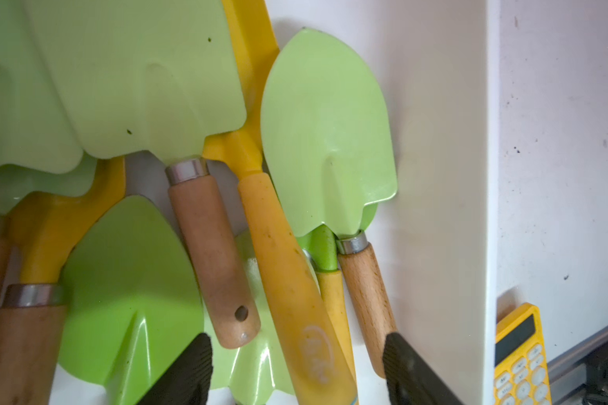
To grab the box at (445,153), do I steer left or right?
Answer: right
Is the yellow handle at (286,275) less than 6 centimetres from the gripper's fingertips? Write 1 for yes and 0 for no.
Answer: 1
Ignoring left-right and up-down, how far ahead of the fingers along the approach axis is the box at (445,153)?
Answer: 6.2 centimetres
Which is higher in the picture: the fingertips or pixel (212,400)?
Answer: the fingertips
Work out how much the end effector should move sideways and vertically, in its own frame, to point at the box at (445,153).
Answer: right: 7.2 centimetres and up: 5.0 centimetres
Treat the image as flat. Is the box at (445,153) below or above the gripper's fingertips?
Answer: above
